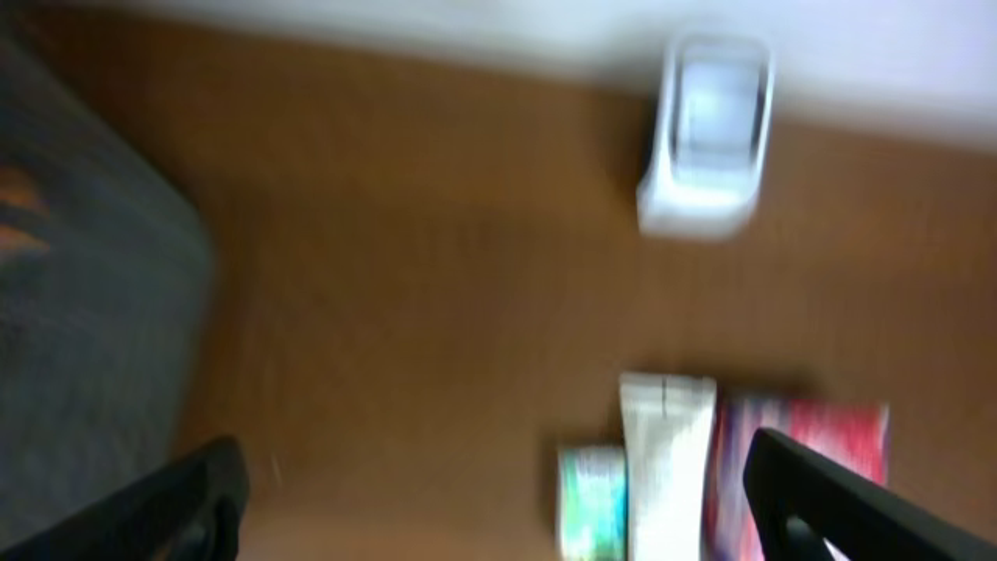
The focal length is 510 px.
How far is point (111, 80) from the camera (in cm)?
45.1
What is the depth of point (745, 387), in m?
0.436
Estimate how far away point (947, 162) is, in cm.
48.1
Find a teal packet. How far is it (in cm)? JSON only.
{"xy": [589, 466], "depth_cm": 39.8}
